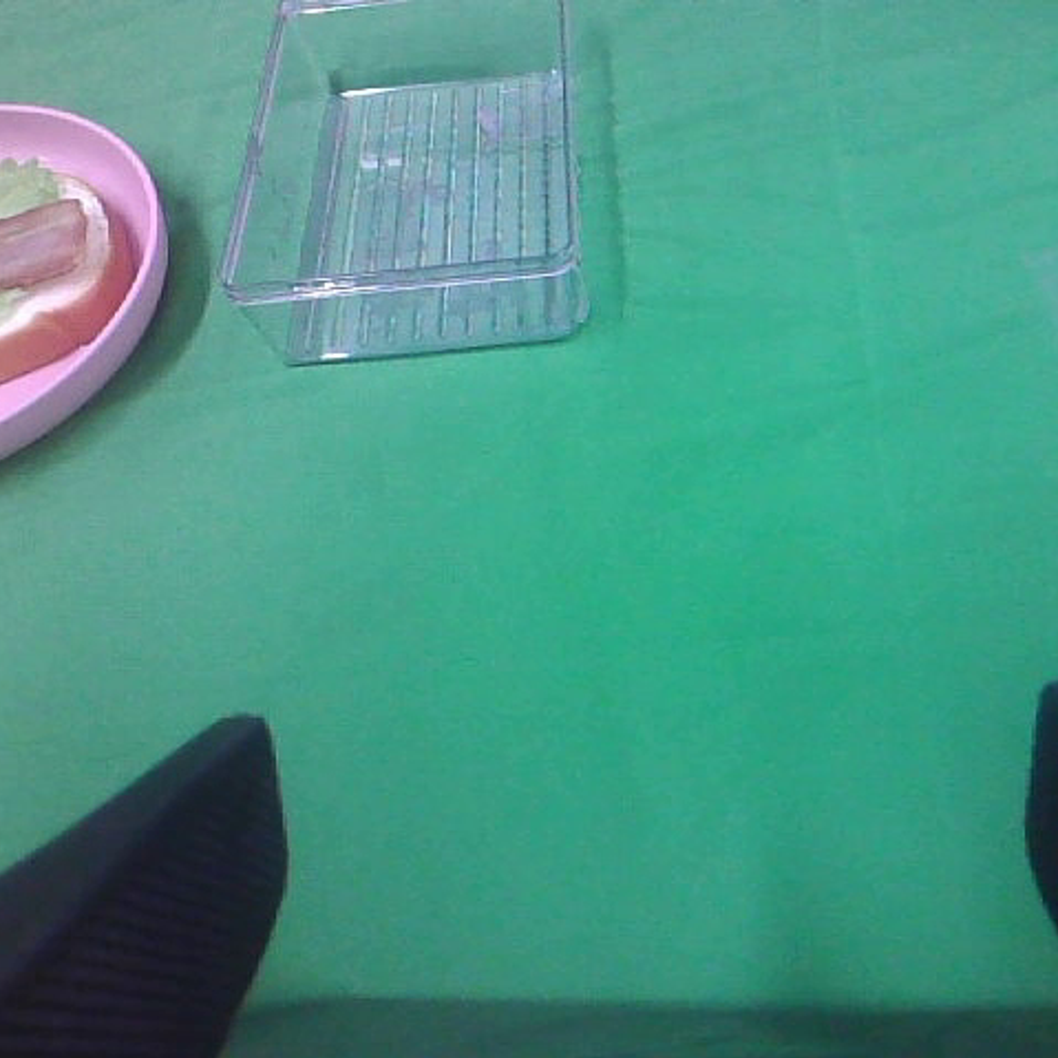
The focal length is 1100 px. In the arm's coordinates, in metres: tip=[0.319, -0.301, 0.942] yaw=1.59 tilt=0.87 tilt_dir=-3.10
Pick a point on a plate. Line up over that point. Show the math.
Plate: pixel (5, 418)
Where the gripper would land: (633, 974)
Gap right in the image ≈ -0.226 m
Gap up in the image ≈ 0.184 m
Image right, in the arm's axes = (cos(yaw), sin(yaw)) = (cos(1.59), sin(1.59)) = (-0.019, 1.000)
Image up, in the arm's axes = (-sin(yaw), cos(yaw)) = (-1.000, -0.019)
Move = gap right × image right + gap up × image up = -0.226 × (-0.019, 1.000) + 0.184 × (-1.000, -0.019) = (-0.180, -0.229) m
New position = tip + move = (0.319, -0.301) + (-0.180, -0.229) = (0.139, -0.530) m
Length of the move = √((-0.180)² + (-0.229)²) = 0.291 m
Already lined up (within 0.02 m)? 0.291 ≥ 0.02, so no
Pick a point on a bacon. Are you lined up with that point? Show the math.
Bacon: pixel (25, 248)
Where the gripper would land: (633, 974)
Gap right in the image ≈ -0.244 m
Gap up in the image ≈ 0.270 m
Image right, in the arm's axes = (cos(yaw), sin(yaw)) = (cos(1.59), sin(1.59)) = (-0.019, 1.000)
Image up, in the arm's axes = (-sin(yaw), cos(yaw)) = (-1.000, -0.019)
Move = gap right × image right + gap up × image up = -0.244 × (-0.019, 1.000) + 0.270 × (-1.000, -0.019) = (-0.265, -0.249) m
New position = tip + move = (0.319, -0.301) + (-0.265, -0.249) = (0.054, -0.550) m
Length of the move = √((-0.265)² + (-0.249)²) = 0.364 m
Lined up (within 0.02 m)? 0.364 ≥ 0.02, so no
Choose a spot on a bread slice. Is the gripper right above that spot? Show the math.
Bread slice: pixel (58, 314)
Where the gripper would land: (633, 974)
Gap right in the image ≈ -0.226 m
Gap up in the image ≈ 0.241 m
Image right, in the arm's axes = (cos(yaw), sin(yaw)) = (cos(1.59), sin(1.59)) = (-0.019, 1.000)
Image up, in the arm's axes = (-sin(yaw), cos(yaw)) = (-1.000, -0.019)
Move = gap right × image right + gap up × image up = -0.226 × (-0.019, 1.000) + 0.241 × (-1.000, -0.019) = (-0.237, -0.231) m
New position = tip + move = (0.319, -0.301) + (-0.237, -0.231) = (0.082, -0.532) m
Length of the move = √((-0.237)² + (-0.231)²) = 0.331 m
Lined up (within 0.02 m)? 0.331 ≥ 0.02, so no
